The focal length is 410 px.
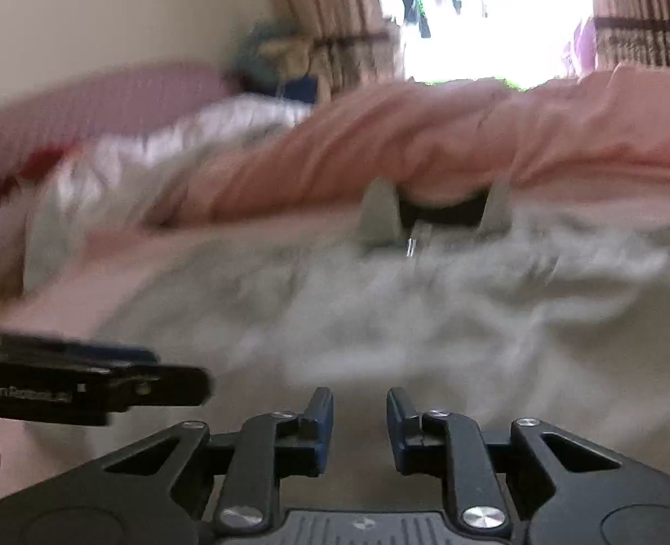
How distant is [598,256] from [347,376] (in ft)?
0.656

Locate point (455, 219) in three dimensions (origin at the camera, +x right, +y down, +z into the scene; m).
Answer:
(0.126, -0.057, 0.424)

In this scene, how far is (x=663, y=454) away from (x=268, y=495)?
6.58 inches

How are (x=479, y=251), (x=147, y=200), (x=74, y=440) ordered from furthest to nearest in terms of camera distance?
(x=147, y=200) > (x=479, y=251) > (x=74, y=440)

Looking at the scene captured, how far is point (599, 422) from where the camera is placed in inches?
5.75

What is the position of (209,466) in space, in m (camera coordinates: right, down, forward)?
(-0.028, 0.041, 0.079)

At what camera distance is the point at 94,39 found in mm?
1508

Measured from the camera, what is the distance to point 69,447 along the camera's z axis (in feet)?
0.721

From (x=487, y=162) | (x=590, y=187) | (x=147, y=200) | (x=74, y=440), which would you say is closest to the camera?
(x=74, y=440)

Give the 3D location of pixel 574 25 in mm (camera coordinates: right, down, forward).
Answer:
(1382, -1505, 1830)

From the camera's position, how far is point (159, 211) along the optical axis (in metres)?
0.747

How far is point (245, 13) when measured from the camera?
230.5cm

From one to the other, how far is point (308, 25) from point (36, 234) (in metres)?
2.022

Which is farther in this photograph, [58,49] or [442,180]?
[58,49]

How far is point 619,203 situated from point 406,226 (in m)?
0.260

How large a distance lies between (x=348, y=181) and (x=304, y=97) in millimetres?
1691

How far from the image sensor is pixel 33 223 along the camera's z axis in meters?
0.714

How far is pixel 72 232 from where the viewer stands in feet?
2.301

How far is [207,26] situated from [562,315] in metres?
2.583

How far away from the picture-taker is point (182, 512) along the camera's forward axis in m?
0.053

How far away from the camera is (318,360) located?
0.687ft

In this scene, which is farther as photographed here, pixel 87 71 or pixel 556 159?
pixel 87 71

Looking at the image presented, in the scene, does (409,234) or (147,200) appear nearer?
(409,234)
